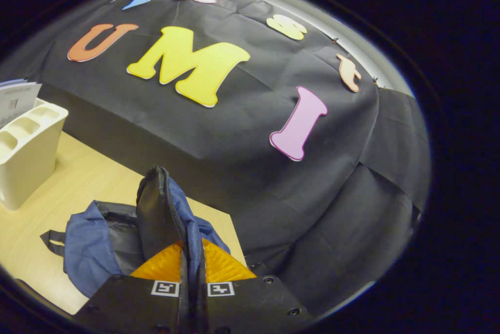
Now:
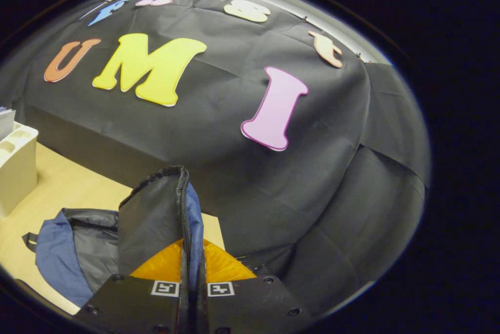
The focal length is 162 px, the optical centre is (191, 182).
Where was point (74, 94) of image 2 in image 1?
[104, 77]
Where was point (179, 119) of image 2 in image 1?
[215, 120]
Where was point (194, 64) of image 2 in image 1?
[236, 71]
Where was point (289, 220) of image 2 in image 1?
[292, 221]
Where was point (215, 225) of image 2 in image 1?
[229, 221]
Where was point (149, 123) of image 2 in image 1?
[186, 120]
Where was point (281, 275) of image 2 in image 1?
[280, 271]
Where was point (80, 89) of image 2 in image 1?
[112, 73]
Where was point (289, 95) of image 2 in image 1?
[312, 114]
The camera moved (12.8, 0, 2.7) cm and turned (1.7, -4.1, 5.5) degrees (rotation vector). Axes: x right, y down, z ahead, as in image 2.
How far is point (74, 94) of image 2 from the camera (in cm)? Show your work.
In image 1: (104, 77)
Lens distortion: too large to triangulate
Estimated depth ≈ 41.5 cm
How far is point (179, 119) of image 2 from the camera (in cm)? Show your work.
In image 1: (215, 120)
Lens distortion: too large to triangulate
Estimated depth ≈ 44.6 cm
